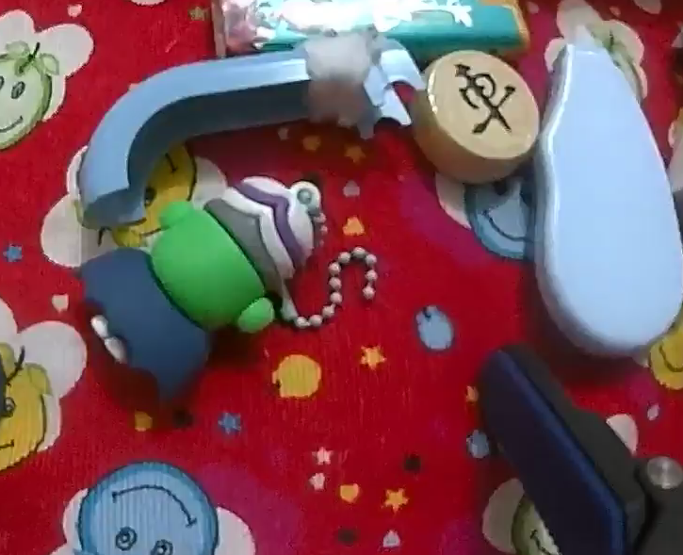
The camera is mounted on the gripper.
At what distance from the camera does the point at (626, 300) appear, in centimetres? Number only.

11.7

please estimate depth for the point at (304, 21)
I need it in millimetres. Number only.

123

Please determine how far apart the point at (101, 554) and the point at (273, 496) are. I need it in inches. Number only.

1.4

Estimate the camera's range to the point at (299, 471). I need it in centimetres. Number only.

10.9

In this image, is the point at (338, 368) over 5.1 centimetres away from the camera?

yes

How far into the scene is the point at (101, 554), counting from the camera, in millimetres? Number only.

95

